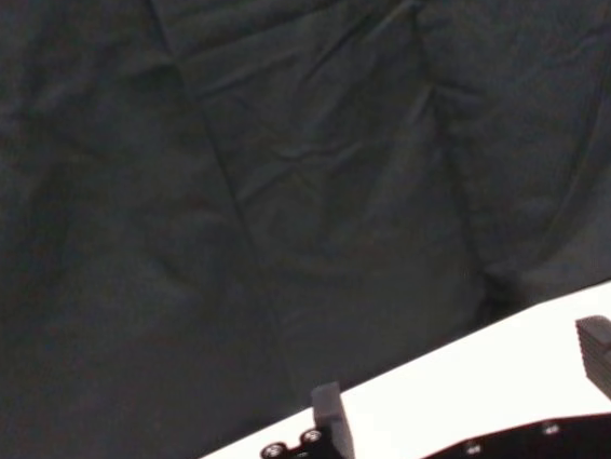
> does the point at x=106, y=268 exceed 60 centimetres in distance from the camera
Answer yes or no.
no
> Which is the more faraway one, the point at x=104, y=102 or the point at x=538, y=256?
the point at x=538, y=256
> Quick check: how far is the point at x=106, y=268 from the point at x=104, y=102 in centimeters?
approx. 10.2 centimetres
> Could you estimate how far the point at x=406, y=52 is from the camera in centimeters?
approx. 45.6 centimetres
> What's the distance between the point at x=390, y=2 and the point at x=406, y=52 in centimeters?
approx. 3.4 centimetres
> Compute the depth of the point at x=479, y=65 in camera coordinates. Report lengths in centimeters.
approx. 46.5 centimetres
> Give the depth of the point at x=390, y=2 relative to the camera. Report lengths in centimeters.
approx. 44.4 centimetres
